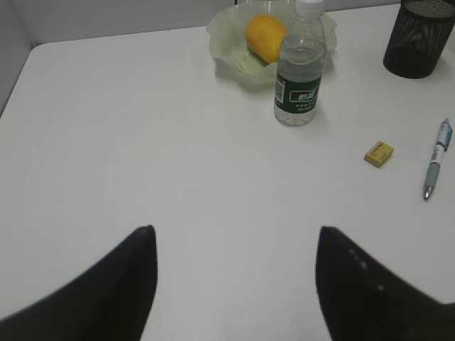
Which direction, right or left, gets the bottle over to the yellow eraser? -> Right
In the image, should the bottle move up or down to reach the yellow eraser? -> Down
From what you can see, is the yellow eraser too wide to fit between fingers opened to 40 mm? -> No
Which is it in the photo: is the smooth yellow-orange mango to the left or to the right of the yellow eraser? -> Left
For reaching the smooth yellow-orange mango, does the yellow eraser go up or down in the picture? -> Up
